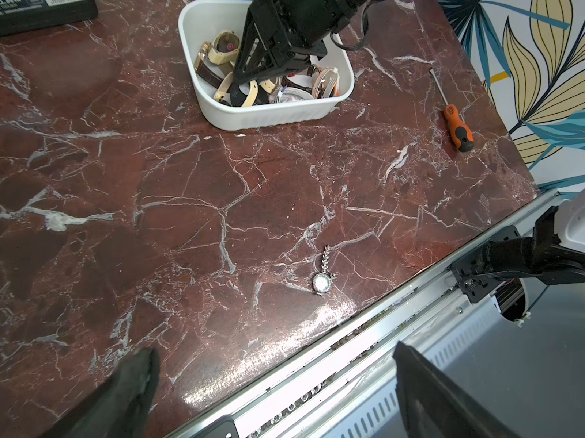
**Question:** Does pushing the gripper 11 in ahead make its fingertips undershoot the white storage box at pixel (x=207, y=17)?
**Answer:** yep

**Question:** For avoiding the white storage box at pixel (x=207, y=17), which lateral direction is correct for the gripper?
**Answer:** right

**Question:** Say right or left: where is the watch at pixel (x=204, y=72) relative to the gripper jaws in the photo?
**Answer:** left

